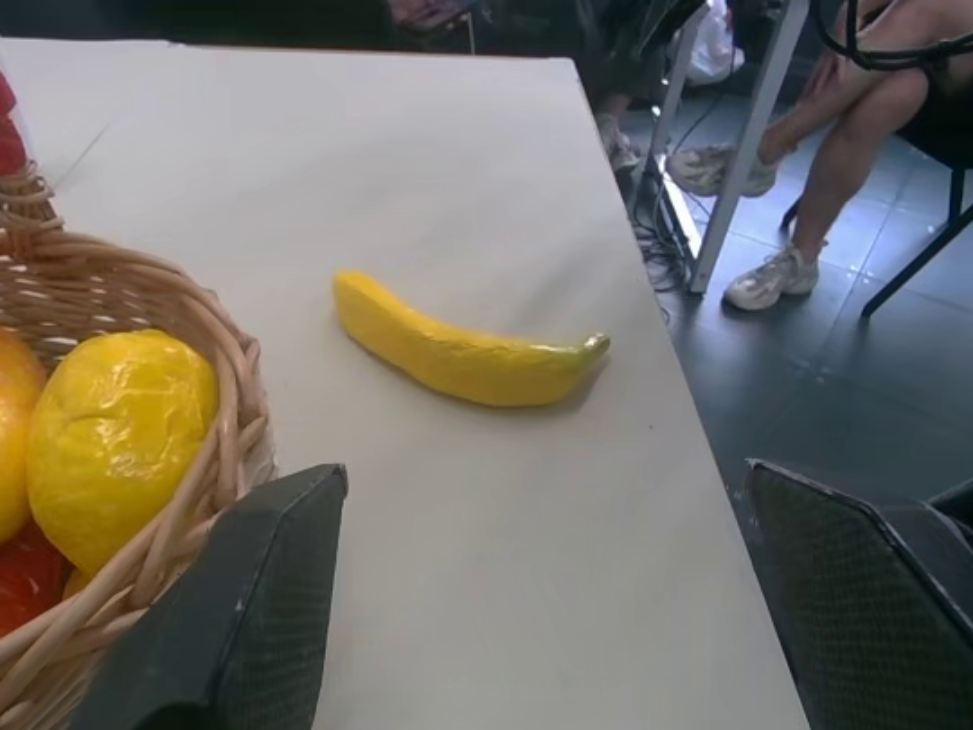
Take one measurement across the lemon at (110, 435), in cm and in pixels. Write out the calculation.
Physical size: about 6.2 cm
Opposite edges: (33, 514), (194, 352)
Size in the image = sqrt((194 - 33)^2 + (514 - 352)^2) = 228 px
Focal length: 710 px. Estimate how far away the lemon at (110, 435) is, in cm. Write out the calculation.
Depth = focal length * physical size / size in the image = 710 * 6.2 / 228 = 19.3 cm
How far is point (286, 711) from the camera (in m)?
0.073
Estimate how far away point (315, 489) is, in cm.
8.9
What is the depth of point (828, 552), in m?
0.081
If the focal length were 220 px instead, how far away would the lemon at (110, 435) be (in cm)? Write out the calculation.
Depth = focal length * physical size / size in the image = 220 * 6.2 / 228 = 6.0 cm
